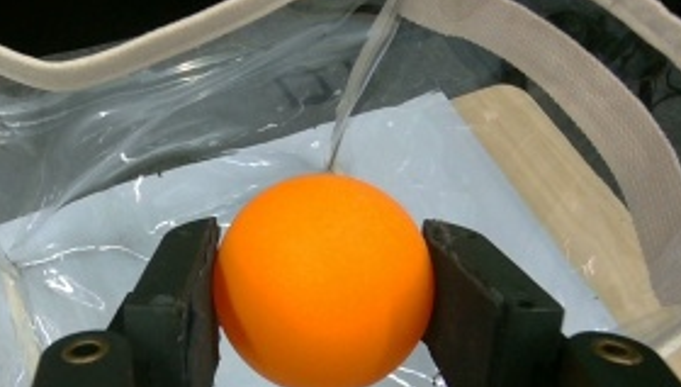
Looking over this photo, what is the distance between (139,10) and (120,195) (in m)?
0.265

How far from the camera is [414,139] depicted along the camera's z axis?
0.430 metres

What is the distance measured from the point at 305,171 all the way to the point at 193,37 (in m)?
0.228

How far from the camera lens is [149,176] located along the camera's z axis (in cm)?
35.7

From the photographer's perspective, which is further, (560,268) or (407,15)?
(560,268)

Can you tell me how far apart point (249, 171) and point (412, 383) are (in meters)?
0.179

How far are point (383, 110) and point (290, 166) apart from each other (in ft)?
0.326

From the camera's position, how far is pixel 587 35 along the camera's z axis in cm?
23.5

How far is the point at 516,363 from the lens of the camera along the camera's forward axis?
0.239ft

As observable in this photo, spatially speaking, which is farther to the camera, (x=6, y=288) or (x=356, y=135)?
(x=356, y=135)

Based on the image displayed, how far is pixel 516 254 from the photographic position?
391 mm

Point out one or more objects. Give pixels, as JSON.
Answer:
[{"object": "orange ball", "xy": [322, 281]}]

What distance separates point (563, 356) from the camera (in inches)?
2.82

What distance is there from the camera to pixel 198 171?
1.204ft

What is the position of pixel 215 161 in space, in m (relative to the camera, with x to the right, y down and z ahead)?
(-0.090, -0.023, 0.374)

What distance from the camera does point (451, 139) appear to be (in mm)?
438

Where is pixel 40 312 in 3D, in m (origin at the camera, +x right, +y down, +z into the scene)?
(-0.181, 0.071, 0.295)

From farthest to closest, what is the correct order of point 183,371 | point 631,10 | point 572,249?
point 572,249 > point 631,10 > point 183,371
